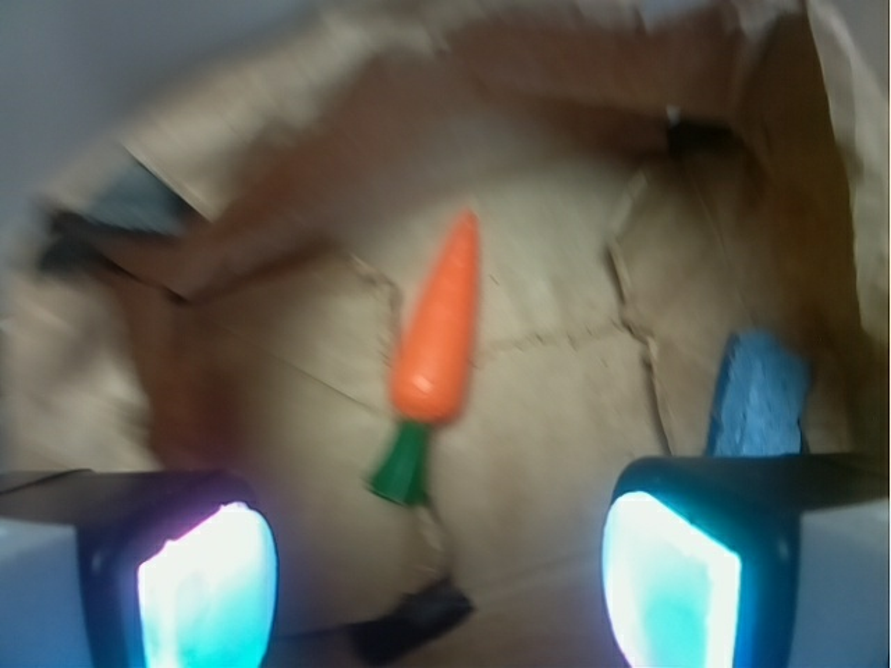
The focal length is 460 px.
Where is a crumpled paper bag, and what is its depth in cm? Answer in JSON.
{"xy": [266, 350], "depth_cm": 20.3}
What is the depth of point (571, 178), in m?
0.209
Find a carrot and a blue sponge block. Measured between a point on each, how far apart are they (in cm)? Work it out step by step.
Carrot: pixel (439, 327), depth ≈ 18.1 cm
Blue sponge block: pixel (759, 397), depth ≈ 16.7 cm
Gap in the image plane ≈ 12.4 cm
Depth gap = 18.1 - 16.7 = 1.4 cm
Straight-line distance = √(gap in the image plane² + depth gap²) = √(12.4² + 1.4²) = 12.5 cm
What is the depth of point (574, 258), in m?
0.204
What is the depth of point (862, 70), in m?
0.091
